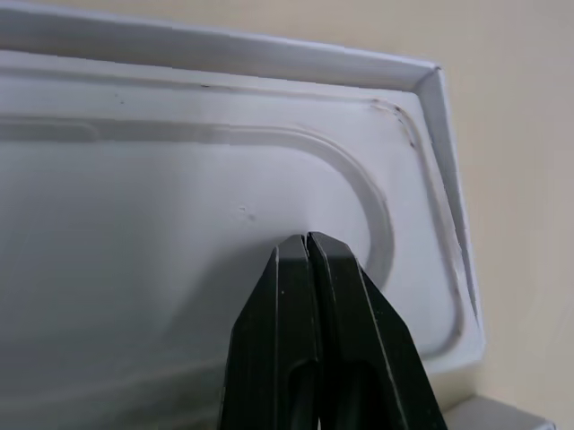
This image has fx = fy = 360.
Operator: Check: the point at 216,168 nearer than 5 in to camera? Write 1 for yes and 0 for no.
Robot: 1
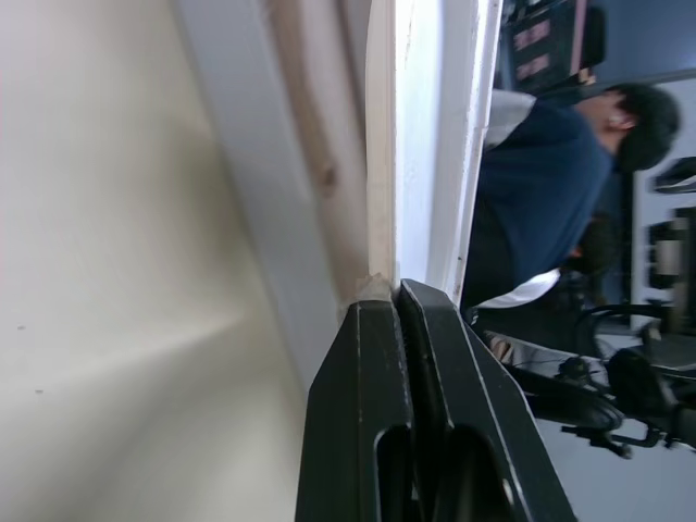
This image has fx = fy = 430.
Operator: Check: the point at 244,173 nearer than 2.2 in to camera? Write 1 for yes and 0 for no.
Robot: 0
